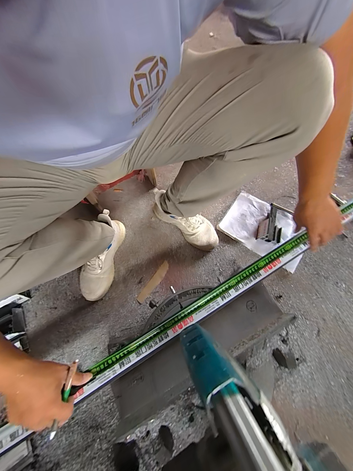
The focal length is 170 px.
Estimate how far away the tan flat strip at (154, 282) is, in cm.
58.3
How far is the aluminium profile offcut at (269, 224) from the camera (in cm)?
61.4
